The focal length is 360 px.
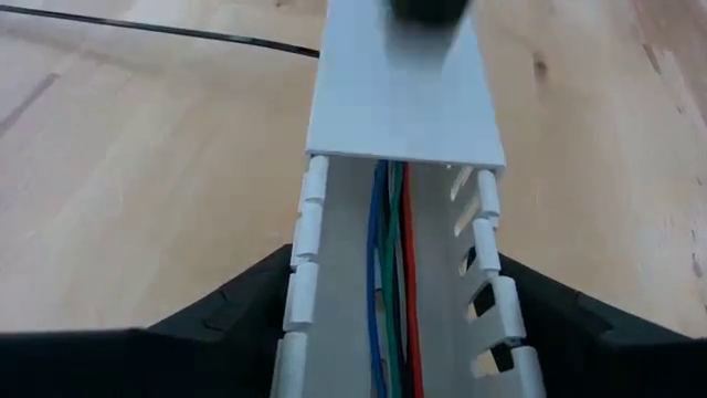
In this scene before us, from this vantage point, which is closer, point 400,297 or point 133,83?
point 400,297

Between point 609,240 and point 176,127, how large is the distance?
18.5 centimetres

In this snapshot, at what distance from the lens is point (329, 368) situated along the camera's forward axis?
108mm

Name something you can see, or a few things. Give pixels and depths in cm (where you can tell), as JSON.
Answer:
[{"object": "cables", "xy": [389, 265]}, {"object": "cover", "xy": [404, 95], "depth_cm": 10.2}]

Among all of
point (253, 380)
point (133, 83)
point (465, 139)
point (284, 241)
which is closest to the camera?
point (253, 380)

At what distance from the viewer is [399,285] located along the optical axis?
117mm

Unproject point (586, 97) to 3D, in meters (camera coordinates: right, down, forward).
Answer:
(0.120, -0.054, 0.185)

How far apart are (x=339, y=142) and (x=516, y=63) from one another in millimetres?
149

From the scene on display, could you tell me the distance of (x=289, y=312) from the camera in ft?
0.242

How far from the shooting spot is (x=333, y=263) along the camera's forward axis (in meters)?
0.125

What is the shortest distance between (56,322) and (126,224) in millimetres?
36

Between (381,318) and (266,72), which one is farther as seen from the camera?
(266,72)

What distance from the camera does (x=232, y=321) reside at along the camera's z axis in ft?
0.204

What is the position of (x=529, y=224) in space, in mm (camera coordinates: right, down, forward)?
(69, 9, 143)

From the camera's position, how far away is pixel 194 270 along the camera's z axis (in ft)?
0.401

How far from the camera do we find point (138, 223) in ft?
0.422

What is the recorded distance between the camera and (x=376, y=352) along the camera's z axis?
0.362 ft
